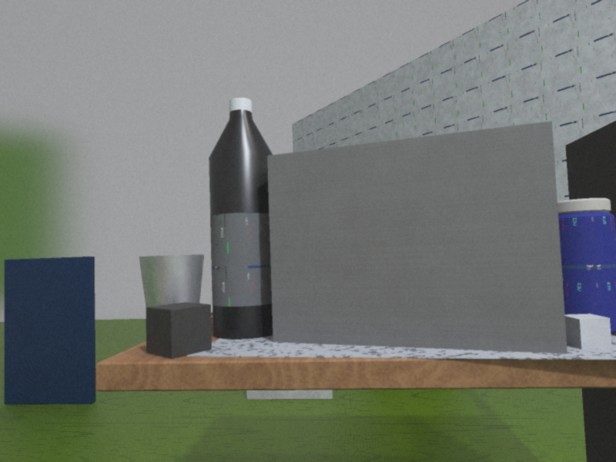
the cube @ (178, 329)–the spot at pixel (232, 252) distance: 4.8 inches
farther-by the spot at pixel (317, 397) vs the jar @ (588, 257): 66.1 inches
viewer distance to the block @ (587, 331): 16.5 inches
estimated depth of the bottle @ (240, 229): 21.1 inches
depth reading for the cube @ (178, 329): 17.6 inches
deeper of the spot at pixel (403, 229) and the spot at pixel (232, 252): the spot at pixel (232, 252)
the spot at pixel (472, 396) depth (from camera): 83.6 inches
